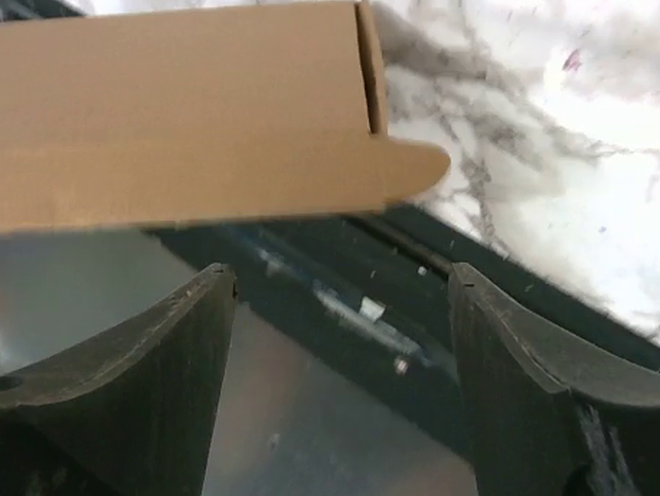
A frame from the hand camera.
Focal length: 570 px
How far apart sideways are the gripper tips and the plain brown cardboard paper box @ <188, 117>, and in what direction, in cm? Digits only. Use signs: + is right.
-5.6
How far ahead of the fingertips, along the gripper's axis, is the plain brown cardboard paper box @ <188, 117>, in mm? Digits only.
73
